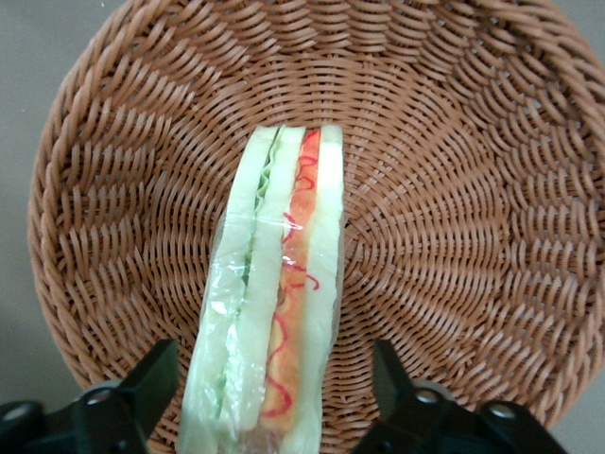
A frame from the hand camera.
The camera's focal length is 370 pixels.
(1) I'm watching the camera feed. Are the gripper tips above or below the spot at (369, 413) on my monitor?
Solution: Above.
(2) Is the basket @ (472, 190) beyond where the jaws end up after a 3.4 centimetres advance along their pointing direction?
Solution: Yes.
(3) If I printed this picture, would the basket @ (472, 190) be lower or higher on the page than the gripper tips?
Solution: Higher.
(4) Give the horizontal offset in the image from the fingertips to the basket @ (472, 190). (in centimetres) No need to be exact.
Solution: 11 centimetres right.
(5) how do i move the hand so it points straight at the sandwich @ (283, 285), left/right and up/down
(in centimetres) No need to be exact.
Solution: 0 centimetres right, 4 centimetres up.
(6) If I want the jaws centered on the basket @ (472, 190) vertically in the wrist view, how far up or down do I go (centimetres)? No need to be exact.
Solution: 7 centimetres up.
